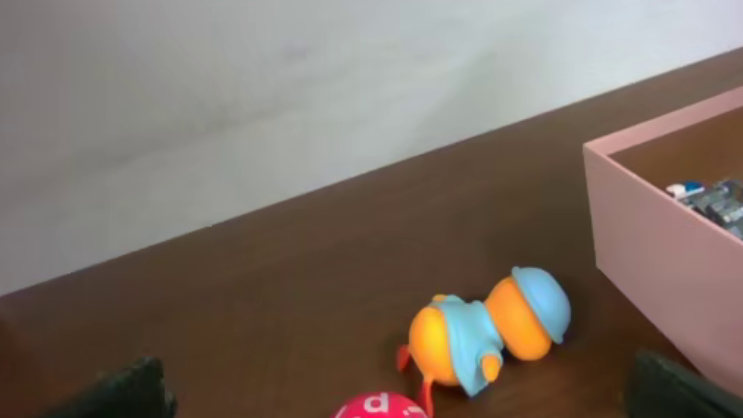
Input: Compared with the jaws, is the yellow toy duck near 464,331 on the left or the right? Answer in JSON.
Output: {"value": "right"}
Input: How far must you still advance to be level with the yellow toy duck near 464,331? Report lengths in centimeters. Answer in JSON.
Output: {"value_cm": 15.5}
